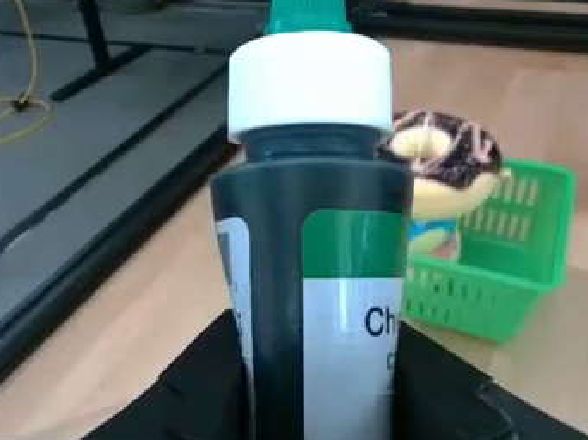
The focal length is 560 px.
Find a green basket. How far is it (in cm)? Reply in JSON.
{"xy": [473, 294], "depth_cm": 28.4}
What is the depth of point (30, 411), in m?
0.296
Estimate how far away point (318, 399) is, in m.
0.076
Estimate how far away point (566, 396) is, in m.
0.275
